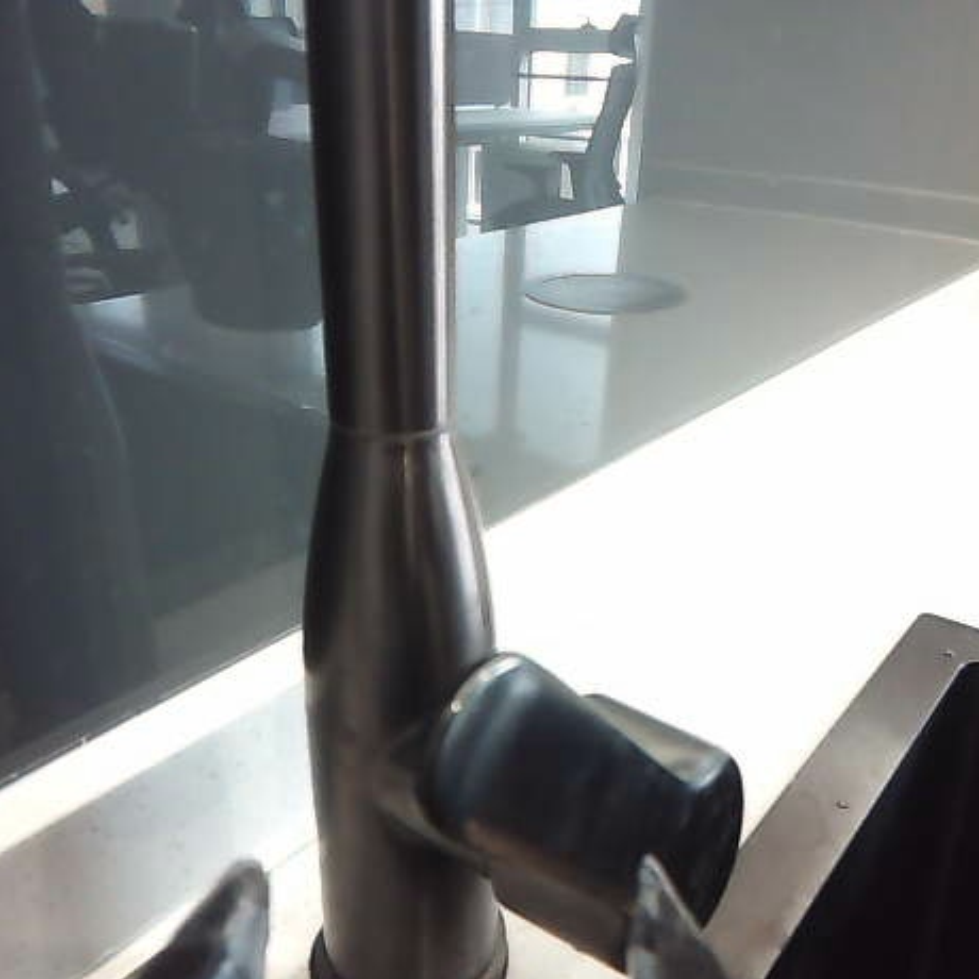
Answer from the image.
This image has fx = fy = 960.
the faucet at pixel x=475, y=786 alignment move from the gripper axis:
left by 0.1 inches, down by 1.7 inches
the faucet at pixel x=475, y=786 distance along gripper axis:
2.3 inches
